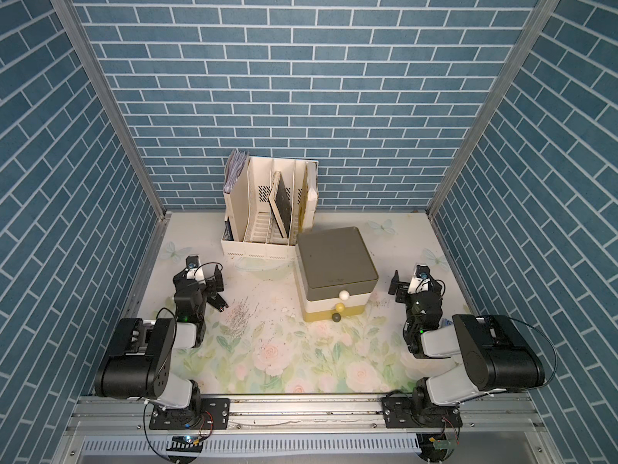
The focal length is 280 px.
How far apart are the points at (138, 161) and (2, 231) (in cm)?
55.2
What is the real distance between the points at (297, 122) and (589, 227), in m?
0.796
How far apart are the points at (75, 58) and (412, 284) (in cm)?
112.1
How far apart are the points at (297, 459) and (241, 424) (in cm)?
16.1
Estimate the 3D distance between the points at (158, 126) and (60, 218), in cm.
44.2
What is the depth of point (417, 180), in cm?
115.7
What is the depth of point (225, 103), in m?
0.912
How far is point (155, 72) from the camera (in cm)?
84.1
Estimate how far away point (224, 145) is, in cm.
102.8
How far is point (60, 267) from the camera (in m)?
0.708
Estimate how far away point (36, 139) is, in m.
0.641
